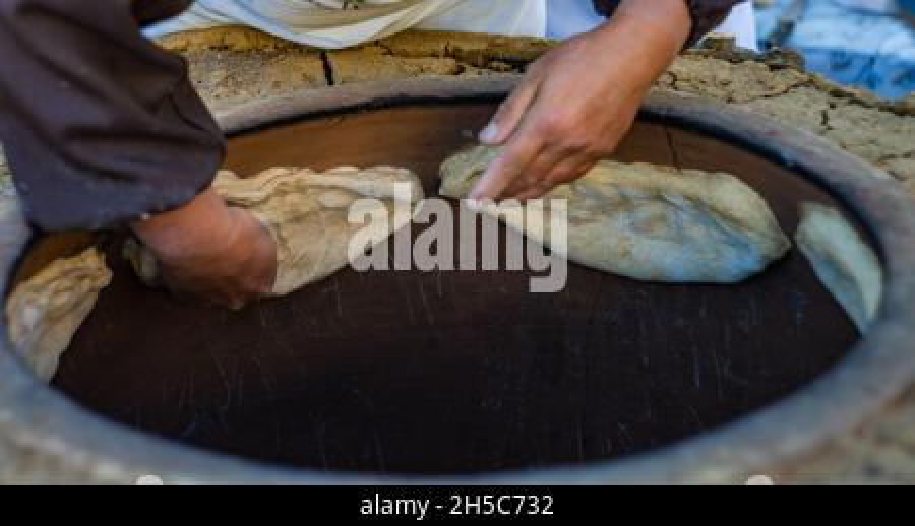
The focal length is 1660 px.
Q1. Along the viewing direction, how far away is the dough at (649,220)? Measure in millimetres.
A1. roughly 1376 millimetres

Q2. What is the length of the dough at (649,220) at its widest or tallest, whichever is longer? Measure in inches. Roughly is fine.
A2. roughly 11 inches

